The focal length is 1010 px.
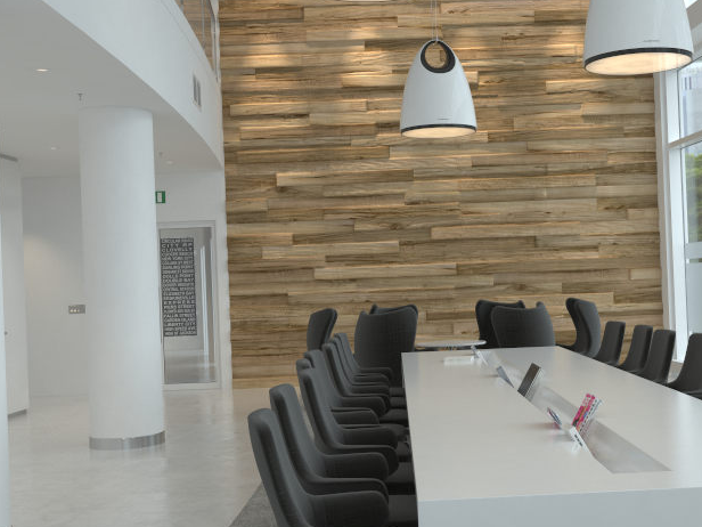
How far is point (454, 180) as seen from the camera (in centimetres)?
1429

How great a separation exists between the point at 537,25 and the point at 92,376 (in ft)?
27.0

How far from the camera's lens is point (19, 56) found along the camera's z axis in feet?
24.3

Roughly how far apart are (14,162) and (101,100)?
3947 millimetres

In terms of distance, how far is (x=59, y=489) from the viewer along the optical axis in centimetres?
752

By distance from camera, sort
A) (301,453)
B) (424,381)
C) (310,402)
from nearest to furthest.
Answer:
(301,453)
(310,402)
(424,381)

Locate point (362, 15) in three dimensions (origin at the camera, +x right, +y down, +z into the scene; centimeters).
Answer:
(18, -352, 1446)

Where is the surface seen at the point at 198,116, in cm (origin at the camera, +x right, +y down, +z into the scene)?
(-165, -160, 1125)

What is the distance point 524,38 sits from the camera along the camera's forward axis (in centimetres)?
1426

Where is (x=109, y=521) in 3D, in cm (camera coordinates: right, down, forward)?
(-148, 159, 636)

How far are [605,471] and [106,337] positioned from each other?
676 centimetres

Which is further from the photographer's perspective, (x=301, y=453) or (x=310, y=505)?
(x=301, y=453)

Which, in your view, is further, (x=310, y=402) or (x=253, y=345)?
(x=253, y=345)

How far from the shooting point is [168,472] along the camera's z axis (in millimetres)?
7982

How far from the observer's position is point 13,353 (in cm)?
1234

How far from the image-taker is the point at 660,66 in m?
8.12

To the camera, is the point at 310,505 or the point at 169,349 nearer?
the point at 310,505

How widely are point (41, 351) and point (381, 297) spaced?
4.86 m

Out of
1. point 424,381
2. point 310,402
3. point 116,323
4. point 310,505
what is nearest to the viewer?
point 310,505

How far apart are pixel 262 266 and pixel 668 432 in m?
10.8

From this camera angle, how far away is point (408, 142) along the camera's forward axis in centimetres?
1433

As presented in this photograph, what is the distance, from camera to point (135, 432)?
934cm

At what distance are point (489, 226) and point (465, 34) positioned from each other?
2748mm
